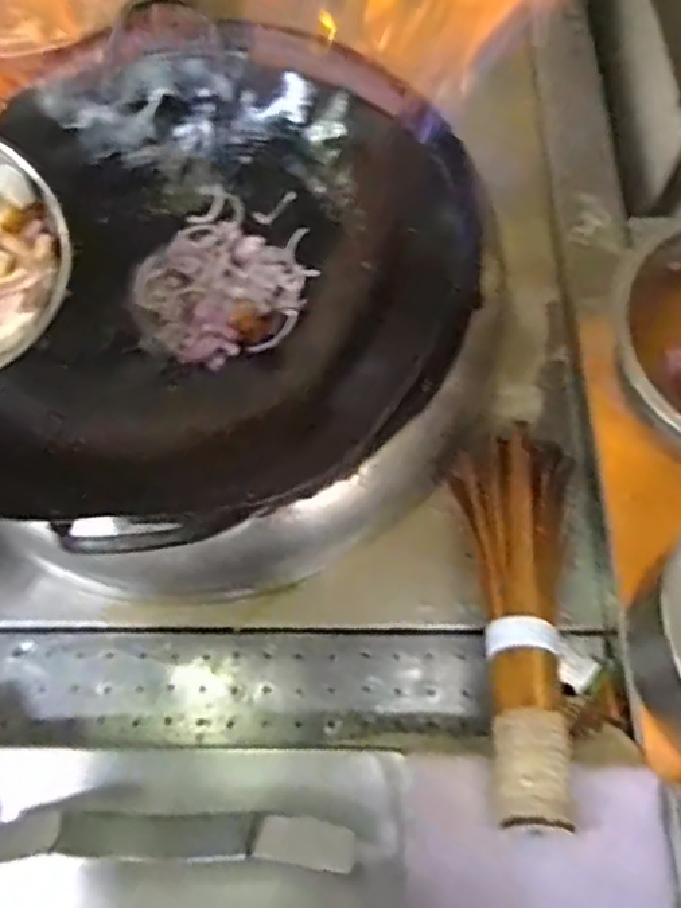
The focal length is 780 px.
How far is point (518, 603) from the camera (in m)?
0.50
